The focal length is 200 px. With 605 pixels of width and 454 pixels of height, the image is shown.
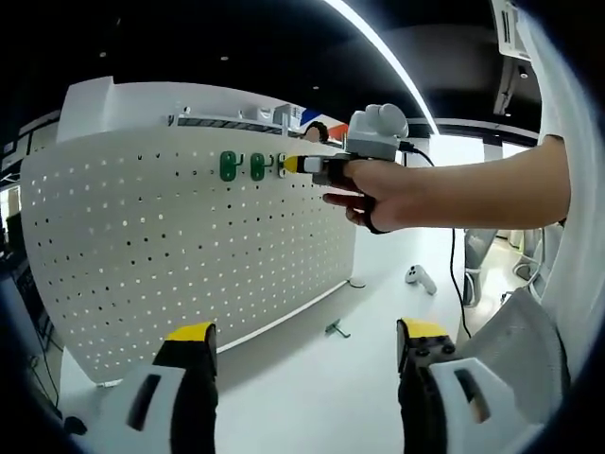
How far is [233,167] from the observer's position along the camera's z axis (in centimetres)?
26.9

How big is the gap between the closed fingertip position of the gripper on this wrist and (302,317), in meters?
0.334

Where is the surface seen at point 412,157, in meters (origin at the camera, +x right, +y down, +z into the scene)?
(2.976, -2.036, 4.702)

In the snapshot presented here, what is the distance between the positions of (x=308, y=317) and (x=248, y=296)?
6.47 inches

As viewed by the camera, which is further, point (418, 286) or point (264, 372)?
point (418, 286)

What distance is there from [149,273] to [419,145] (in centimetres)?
610.0

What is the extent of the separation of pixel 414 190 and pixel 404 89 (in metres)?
4.042

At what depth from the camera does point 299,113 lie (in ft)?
9.533

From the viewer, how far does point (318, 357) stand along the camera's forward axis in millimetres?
308

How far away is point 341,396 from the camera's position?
0.725 feet

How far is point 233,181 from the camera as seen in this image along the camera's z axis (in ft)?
0.902

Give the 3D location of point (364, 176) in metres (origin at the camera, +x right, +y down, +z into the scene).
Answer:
(0.065, -0.060, 0.208)

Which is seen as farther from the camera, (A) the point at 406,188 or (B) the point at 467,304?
(B) the point at 467,304

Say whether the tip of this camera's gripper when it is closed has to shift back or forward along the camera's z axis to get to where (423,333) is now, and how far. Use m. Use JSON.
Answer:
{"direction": "back", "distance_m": 0.044}

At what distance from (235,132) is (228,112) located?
9.320 feet

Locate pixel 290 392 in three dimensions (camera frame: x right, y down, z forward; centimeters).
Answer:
(-2.2, 24.6, 23.1)

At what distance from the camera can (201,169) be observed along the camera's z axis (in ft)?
0.774

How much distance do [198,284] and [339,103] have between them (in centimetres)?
419.2

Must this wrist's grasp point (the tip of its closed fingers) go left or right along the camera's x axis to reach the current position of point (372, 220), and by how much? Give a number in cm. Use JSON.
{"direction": "right", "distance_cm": 8.6}

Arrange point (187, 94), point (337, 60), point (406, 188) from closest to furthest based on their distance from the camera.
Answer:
point (406, 188)
point (187, 94)
point (337, 60)

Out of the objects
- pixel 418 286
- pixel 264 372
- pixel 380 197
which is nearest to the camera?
pixel 380 197

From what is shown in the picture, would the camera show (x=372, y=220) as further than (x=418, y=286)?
No

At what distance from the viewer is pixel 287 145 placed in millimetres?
332

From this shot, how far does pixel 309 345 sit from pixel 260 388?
0.132 metres

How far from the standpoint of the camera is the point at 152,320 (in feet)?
0.679

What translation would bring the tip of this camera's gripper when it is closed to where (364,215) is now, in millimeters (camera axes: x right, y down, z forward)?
(83, -72, 140)

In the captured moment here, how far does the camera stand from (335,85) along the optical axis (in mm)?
2790
